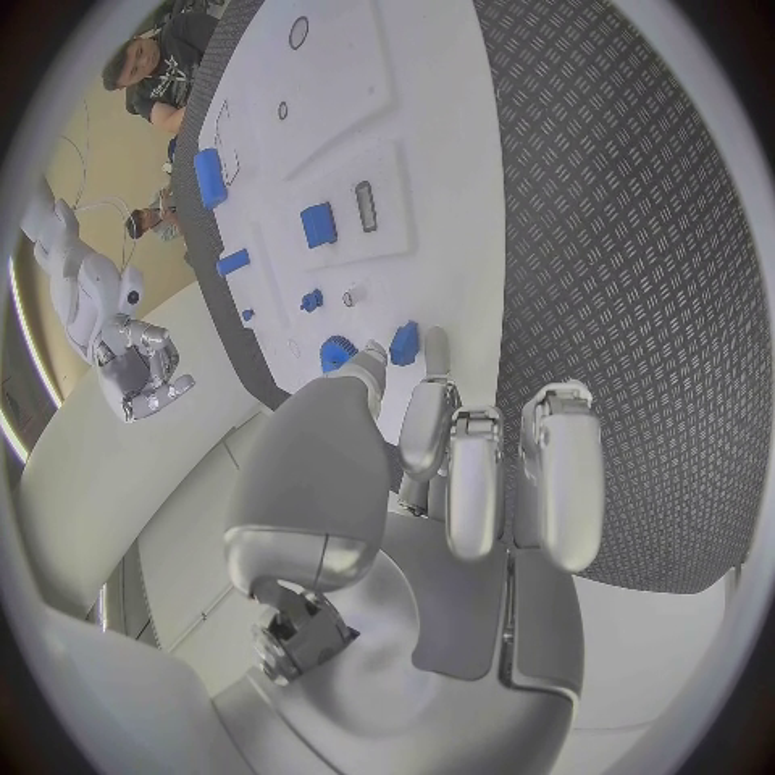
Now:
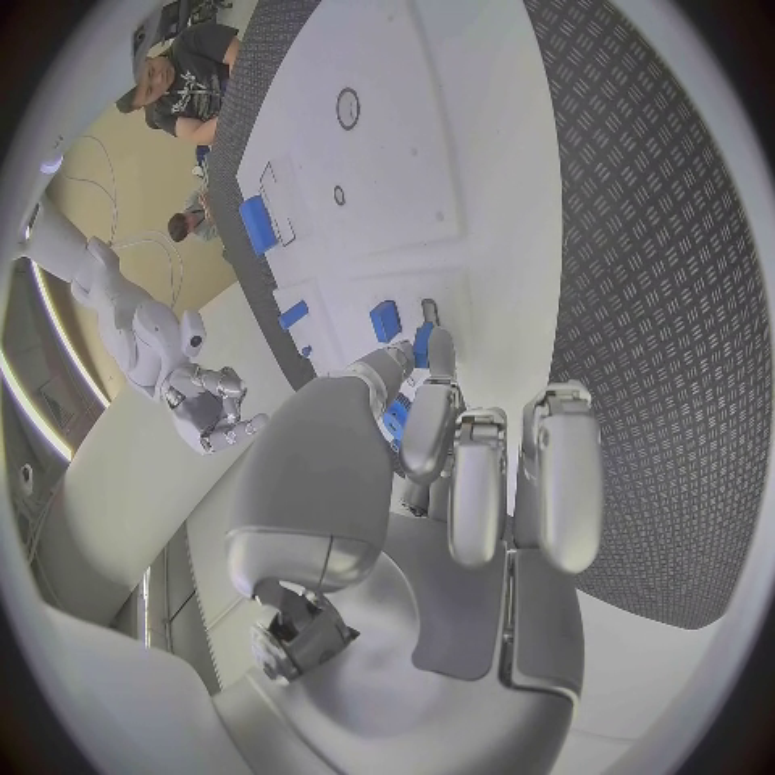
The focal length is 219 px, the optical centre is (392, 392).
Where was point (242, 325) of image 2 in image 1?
[198, 325]
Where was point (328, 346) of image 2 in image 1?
[268, 297]
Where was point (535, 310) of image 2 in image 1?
[474, 159]
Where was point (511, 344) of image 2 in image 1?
[452, 208]
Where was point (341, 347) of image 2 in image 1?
[281, 296]
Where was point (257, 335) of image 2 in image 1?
[213, 336]
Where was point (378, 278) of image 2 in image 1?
[314, 184]
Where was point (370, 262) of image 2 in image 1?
[307, 169]
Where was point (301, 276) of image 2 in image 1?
[245, 224]
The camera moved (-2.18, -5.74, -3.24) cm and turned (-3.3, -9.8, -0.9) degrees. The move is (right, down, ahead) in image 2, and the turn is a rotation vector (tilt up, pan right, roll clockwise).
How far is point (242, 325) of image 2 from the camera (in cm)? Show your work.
Same point in image 1: (198, 325)
Lens distortion: too large to triangulate
Estimated depth ≈ 124.1 cm
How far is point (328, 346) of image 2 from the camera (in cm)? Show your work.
Same point in image 1: (268, 297)
Lens distortion: too large to triangulate
Estimated depth ≈ 27.8 cm
